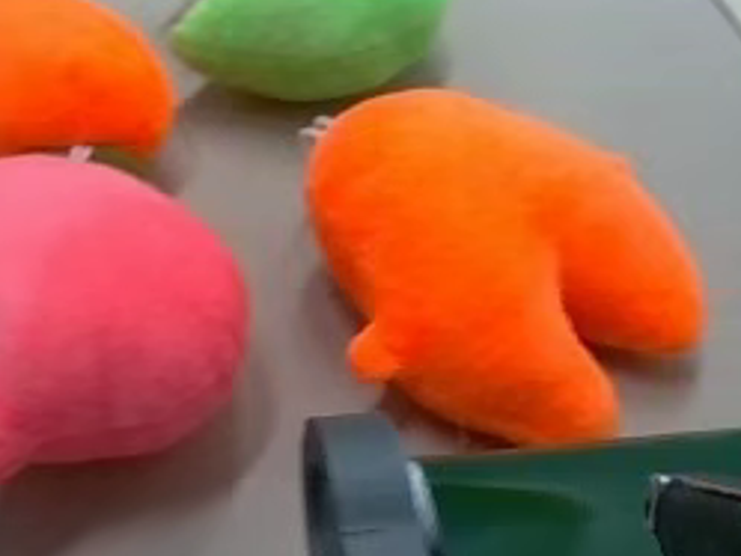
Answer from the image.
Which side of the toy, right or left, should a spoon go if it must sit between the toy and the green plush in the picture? left
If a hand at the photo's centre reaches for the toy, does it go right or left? right
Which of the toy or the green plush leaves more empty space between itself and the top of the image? the toy
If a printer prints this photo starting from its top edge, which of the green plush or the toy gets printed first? the green plush
